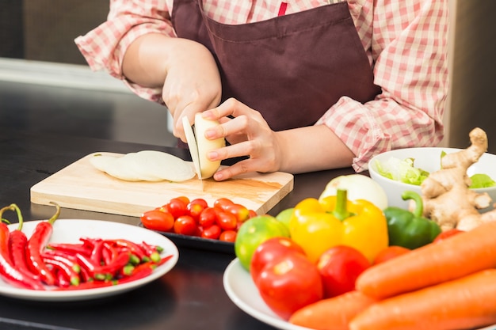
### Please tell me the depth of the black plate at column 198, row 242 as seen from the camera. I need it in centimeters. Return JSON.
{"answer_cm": 126.0}

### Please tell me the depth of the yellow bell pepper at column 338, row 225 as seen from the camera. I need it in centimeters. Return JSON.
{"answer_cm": 110.8}

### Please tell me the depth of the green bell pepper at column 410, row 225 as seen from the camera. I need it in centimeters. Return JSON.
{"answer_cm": 115.6}

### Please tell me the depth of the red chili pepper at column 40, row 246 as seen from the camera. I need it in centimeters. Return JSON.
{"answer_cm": 121.0}

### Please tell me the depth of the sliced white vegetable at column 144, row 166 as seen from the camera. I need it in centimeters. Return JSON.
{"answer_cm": 153.0}

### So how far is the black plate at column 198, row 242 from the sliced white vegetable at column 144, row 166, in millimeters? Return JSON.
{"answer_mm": 294}

